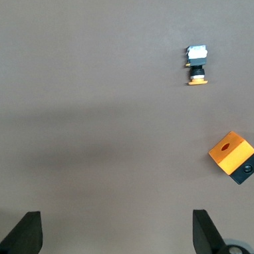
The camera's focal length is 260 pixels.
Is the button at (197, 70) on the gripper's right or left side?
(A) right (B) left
A
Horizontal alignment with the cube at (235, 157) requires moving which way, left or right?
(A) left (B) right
B
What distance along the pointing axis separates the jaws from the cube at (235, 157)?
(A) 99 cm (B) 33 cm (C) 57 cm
B
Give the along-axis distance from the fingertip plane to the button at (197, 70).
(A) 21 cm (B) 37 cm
B
